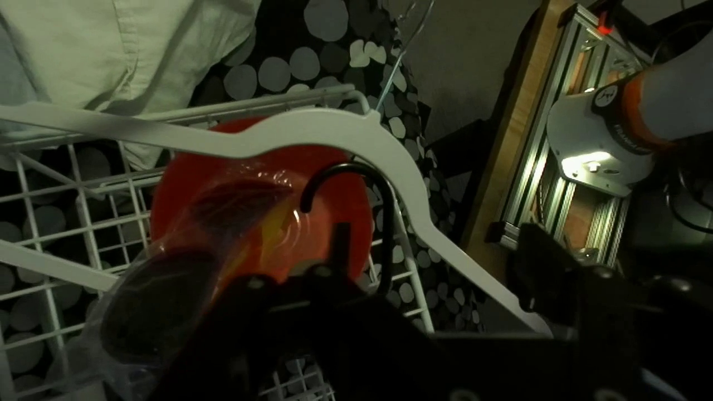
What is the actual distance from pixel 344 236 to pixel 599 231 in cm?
76.8

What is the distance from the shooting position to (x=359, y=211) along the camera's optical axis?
0.246 metres

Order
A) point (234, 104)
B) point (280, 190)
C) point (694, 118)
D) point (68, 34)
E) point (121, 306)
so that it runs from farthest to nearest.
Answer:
point (694, 118)
point (68, 34)
point (234, 104)
point (280, 190)
point (121, 306)

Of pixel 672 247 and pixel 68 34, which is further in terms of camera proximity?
pixel 672 247

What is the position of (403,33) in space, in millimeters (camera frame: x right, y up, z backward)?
(175, 674, -1633)

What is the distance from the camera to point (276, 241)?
0.786ft

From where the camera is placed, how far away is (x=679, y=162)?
27.00 inches

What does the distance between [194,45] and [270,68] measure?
19.1cm

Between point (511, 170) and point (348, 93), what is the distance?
1.703 ft

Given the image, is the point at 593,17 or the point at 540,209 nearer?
the point at 540,209

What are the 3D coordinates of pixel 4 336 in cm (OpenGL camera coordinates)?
(-43.2, -16.3, -49.8)

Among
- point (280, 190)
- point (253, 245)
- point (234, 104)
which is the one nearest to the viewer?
point (253, 245)

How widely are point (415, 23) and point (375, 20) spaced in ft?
3.289

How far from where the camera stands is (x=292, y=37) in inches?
25.63

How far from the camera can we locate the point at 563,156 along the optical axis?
719mm

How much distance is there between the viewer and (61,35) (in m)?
0.318

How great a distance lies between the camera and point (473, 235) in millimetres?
708

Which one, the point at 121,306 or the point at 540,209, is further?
the point at 540,209

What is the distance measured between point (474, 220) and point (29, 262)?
0.619 m

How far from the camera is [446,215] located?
2.545 ft

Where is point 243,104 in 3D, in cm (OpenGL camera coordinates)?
(-7.6, 6.4, -26.7)

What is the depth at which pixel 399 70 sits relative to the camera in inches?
32.23

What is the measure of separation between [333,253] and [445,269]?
617 mm
